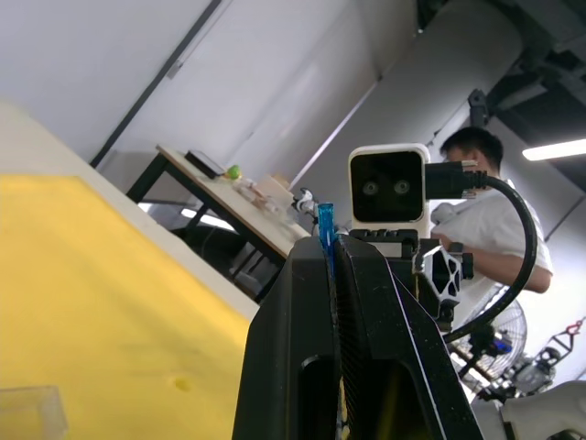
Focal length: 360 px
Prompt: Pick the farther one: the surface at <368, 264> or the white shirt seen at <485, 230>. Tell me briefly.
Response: the white shirt seen at <485, 230>

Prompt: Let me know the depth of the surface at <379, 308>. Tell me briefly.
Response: About 66 millimeters from the camera.

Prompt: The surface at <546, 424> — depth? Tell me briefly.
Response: 288 millimeters, roughly.

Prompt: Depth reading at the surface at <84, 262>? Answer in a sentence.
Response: The depth is 408 millimeters.

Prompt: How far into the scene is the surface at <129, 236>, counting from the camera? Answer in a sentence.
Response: That's 554 millimeters.

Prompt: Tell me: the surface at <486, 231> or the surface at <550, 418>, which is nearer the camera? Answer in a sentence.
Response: The surface at <550, 418> is the nearer one.

